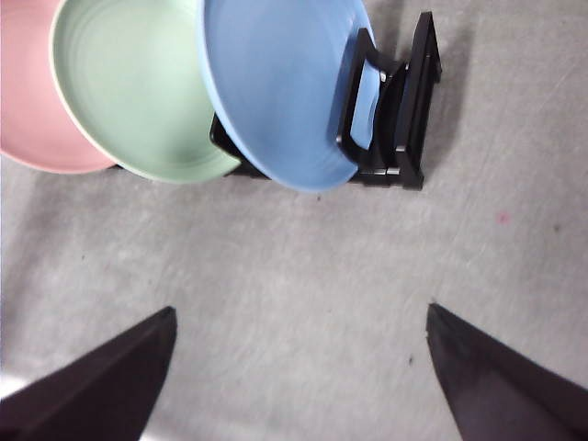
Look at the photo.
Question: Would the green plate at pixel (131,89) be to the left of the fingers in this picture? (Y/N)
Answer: Y

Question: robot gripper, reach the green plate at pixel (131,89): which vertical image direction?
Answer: up

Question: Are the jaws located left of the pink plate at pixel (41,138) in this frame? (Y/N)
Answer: N

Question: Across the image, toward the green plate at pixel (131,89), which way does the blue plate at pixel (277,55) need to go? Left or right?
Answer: left

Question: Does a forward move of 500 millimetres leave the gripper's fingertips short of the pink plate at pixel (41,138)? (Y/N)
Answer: N

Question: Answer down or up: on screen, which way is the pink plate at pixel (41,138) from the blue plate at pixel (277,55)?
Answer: down

